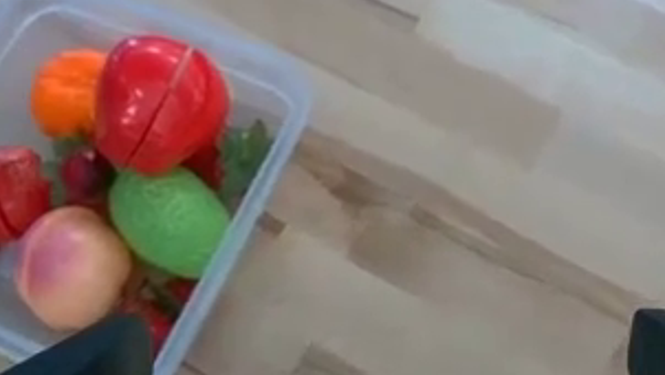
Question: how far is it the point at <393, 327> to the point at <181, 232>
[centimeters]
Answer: About 11.2 cm.

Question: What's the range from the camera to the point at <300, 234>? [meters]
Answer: About 0.371 m.

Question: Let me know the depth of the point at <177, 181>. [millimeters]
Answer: About 331 mm.

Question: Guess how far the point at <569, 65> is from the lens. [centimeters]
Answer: About 40.2 cm.

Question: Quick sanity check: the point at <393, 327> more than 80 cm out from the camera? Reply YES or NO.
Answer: NO.

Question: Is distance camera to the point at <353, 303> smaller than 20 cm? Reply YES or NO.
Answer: NO.

